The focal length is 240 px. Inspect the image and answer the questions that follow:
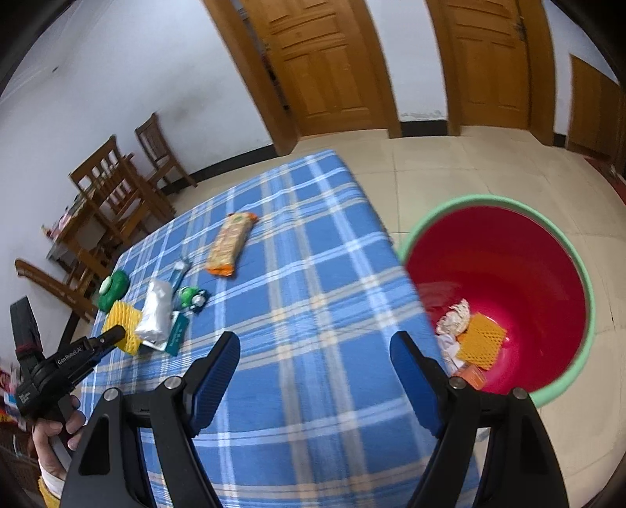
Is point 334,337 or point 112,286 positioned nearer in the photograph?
point 334,337

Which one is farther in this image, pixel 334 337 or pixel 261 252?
pixel 261 252

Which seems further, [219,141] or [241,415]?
[219,141]

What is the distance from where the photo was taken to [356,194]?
28.5 cm

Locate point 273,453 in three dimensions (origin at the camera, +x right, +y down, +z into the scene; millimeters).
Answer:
(-30, 135, 139)

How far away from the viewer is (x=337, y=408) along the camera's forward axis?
14.9 centimetres

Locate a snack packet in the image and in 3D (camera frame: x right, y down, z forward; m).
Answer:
[231, 244], at (-0.099, -0.032, 0.274)

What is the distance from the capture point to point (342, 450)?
0.128 m

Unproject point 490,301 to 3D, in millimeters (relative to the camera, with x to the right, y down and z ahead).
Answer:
(320, 55, 346)

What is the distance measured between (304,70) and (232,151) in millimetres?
946

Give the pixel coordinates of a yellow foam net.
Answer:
(124, 321)

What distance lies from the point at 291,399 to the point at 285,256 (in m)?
0.148

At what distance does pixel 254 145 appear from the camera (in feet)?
5.879

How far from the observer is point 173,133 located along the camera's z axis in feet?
5.551

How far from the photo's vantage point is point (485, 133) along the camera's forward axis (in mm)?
1245

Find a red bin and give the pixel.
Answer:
(567, 273)

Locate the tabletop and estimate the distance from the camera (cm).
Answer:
(313, 281), 22.5 cm

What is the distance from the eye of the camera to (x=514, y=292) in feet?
0.956

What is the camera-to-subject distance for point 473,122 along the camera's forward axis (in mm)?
1319

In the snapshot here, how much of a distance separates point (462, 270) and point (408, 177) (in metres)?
1.017

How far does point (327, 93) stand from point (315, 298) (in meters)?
1.957
